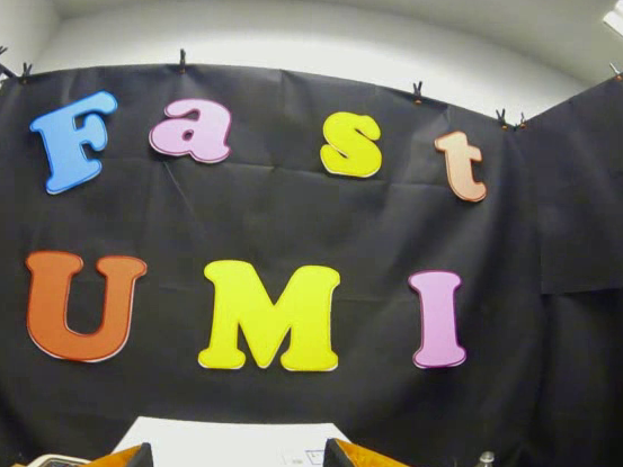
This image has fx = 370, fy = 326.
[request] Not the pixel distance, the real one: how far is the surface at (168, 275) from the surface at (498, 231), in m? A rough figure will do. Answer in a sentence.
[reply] From the surface at (168, 275) to the surface at (498, 231) it is 0.91 meters.
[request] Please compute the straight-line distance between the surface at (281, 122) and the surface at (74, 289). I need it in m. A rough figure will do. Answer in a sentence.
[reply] Taking depth into account, the surface at (281, 122) and the surface at (74, 289) are 0.71 meters apart.
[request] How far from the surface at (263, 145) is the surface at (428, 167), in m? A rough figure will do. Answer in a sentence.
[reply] Taking depth into account, the surface at (428, 167) and the surface at (263, 145) are 0.47 meters apart.
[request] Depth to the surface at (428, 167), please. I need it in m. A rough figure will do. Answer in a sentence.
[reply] The camera sees the surface at (428, 167) at a depth of 1.00 meters.
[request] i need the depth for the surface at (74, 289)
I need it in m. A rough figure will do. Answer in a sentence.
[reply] In camera coordinates, the surface at (74, 289) has a depth of 0.68 meters.
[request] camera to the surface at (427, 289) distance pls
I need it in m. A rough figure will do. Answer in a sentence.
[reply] The camera sees the surface at (427, 289) at a depth of 0.86 meters.
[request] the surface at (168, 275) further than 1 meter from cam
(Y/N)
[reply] N
